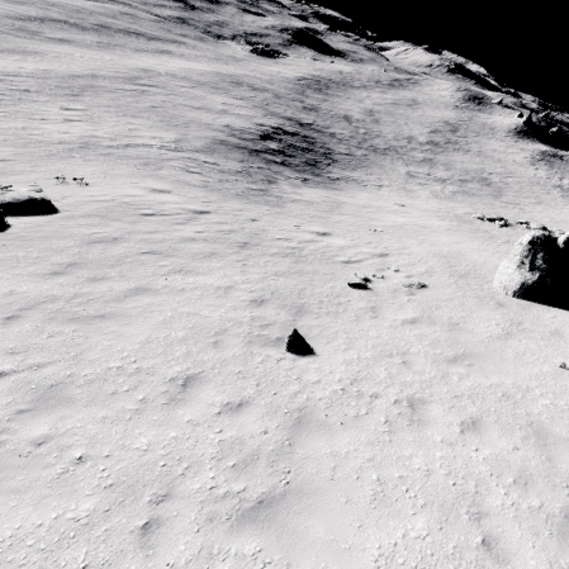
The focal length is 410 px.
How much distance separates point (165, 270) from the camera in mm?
12137

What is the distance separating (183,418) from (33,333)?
3.93 m

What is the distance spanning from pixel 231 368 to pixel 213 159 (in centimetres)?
2247

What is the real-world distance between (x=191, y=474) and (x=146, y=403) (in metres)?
1.71

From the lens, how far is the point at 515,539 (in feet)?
16.5

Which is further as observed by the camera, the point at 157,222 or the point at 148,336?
the point at 157,222

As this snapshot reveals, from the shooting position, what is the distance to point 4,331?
8665 millimetres

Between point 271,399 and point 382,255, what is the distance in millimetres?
11030

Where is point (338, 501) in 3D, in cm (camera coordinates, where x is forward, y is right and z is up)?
(556, 77, -294)

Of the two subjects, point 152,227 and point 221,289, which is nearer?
point 221,289

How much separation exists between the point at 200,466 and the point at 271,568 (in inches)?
69.7

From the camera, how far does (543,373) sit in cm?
867

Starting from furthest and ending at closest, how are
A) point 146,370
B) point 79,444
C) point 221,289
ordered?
point 221,289
point 146,370
point 79,444

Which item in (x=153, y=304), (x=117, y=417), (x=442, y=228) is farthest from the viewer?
(x=442, y=228)

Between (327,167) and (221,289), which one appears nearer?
(221,289)

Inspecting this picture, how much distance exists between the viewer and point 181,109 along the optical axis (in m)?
38.5

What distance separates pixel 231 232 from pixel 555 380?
39.4 ft

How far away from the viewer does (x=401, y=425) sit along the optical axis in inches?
276

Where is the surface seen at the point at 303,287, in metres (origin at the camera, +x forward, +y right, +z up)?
(12.40, 0.64, -0.06)

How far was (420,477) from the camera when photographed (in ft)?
19.5

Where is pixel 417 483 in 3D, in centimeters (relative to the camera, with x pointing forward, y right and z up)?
(585, 198, -291)

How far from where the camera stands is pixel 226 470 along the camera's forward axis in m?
6.00

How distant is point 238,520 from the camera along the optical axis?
17.4ft
